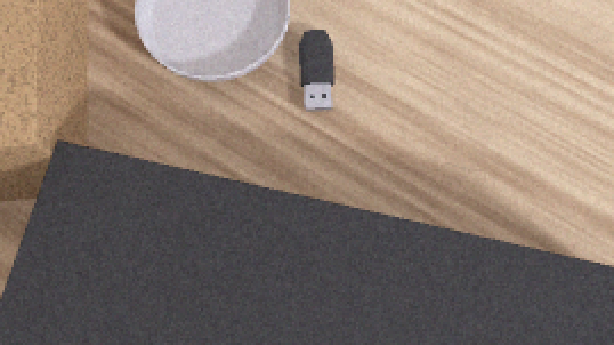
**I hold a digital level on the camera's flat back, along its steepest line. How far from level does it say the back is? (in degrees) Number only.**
15

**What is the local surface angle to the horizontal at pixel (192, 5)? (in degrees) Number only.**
0

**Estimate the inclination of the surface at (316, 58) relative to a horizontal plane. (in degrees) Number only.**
0

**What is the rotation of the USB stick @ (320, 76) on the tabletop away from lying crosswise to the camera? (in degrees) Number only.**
88

